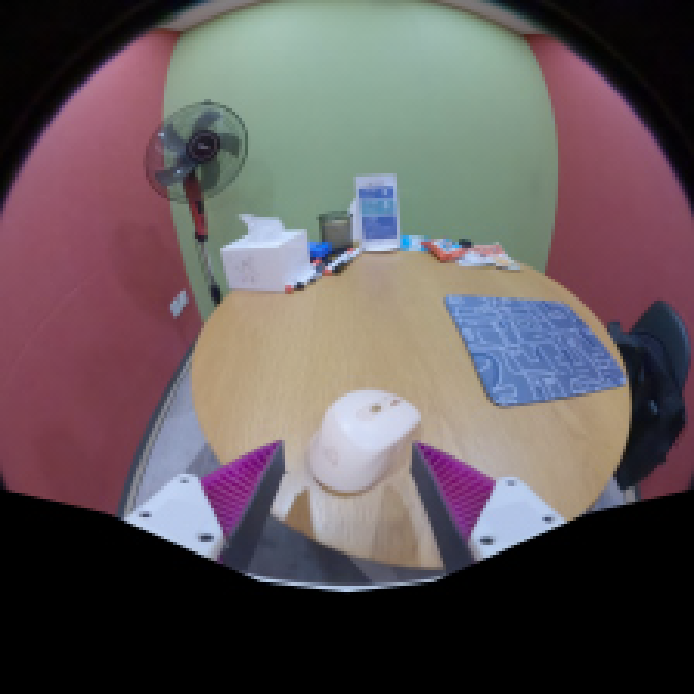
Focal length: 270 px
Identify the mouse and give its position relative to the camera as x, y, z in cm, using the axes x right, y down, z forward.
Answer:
(1.0, 7.0, 19.8)
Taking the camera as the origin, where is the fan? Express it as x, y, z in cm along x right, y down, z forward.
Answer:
(-52.4, -69.5, 65.0)
